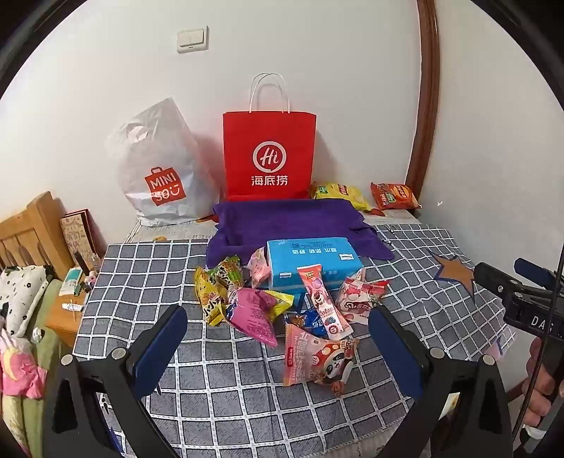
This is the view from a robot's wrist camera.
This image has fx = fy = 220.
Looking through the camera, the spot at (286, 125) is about 47.3cm away.
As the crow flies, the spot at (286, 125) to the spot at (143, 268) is 46.0cm.
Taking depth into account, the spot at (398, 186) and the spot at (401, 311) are 55.6cm apart.
